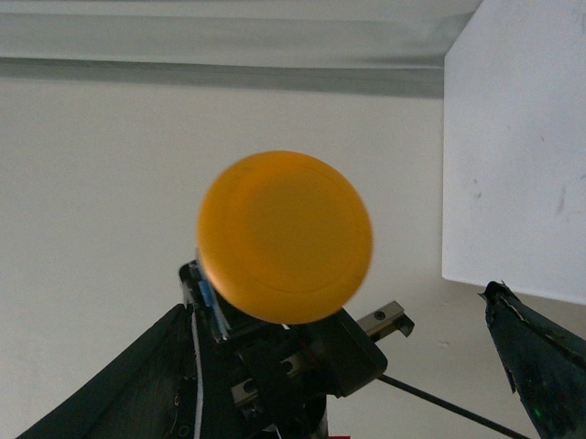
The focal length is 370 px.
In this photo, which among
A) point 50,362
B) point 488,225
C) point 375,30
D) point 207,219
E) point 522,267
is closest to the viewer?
point 207,219

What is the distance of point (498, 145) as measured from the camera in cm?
55.4

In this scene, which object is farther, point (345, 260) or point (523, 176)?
point (523, 176)

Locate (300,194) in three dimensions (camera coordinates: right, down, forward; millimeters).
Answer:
(2, -6, 79)

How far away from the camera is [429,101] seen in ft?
2.614

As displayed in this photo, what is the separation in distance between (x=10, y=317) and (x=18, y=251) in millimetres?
149

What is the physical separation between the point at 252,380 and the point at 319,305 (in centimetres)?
9.8

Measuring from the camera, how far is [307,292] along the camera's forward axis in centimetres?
7.5

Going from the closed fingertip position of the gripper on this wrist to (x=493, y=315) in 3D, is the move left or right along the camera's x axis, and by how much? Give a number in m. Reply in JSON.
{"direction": "right", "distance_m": 0.046}

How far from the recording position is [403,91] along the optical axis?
0.798 m

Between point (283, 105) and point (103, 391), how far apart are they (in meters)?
0.789

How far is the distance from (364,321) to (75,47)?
83.9cm

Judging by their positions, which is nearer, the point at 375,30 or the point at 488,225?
the point at 488,225

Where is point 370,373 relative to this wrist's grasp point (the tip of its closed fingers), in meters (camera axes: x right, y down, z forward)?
(0.026, 0.044, 0.060)

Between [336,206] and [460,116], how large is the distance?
0.717m

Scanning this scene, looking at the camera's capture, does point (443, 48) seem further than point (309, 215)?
Yes

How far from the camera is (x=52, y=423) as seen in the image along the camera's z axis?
0.061 m

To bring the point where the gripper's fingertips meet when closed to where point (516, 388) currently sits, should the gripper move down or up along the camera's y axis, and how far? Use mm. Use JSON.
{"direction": "down", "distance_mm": 18}

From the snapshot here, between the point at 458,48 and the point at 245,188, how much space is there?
786 millimetres

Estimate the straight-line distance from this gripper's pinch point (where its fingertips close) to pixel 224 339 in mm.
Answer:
62

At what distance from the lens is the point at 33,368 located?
2.651 feet

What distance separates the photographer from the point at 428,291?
78.0 cm

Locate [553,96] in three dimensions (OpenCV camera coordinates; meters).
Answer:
(0.309, -0.152, 0.429)

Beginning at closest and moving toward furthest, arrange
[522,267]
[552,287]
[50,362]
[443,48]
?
[552,287]
[522,267]
[443,48]
[50,362]

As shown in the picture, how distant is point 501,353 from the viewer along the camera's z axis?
0.308ft

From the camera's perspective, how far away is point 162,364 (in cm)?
8.3

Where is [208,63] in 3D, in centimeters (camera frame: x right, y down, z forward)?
(-18.7, -35.2, 79.4)
